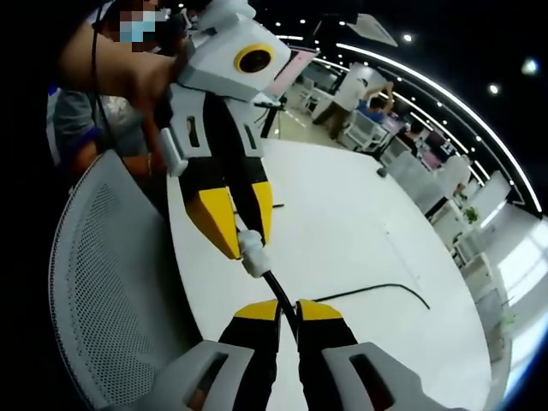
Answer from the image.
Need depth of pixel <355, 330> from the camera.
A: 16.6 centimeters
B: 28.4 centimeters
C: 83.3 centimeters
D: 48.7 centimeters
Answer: B
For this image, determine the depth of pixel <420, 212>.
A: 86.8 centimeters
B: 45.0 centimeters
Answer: A
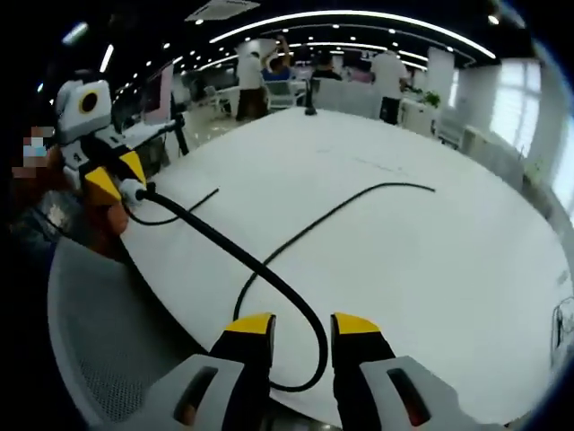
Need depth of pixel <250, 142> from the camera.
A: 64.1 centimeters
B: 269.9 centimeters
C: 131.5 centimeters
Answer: A
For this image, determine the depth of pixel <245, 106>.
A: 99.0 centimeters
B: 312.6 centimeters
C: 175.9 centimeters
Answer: B
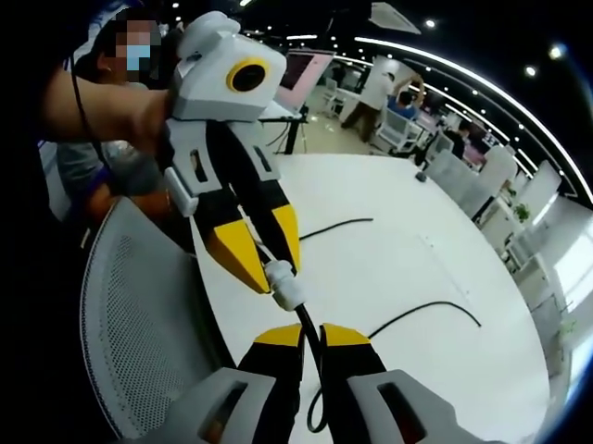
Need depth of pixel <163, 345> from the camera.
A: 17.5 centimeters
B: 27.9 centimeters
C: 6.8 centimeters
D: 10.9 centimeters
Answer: A
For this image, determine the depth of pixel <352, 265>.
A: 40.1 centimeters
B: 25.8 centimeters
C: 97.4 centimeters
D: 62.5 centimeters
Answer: A
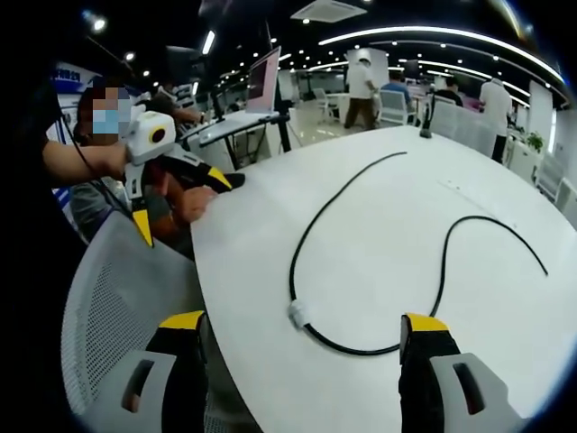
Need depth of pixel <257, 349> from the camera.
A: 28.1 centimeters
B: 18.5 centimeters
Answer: B
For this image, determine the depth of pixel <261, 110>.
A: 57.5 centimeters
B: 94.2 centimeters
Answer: A
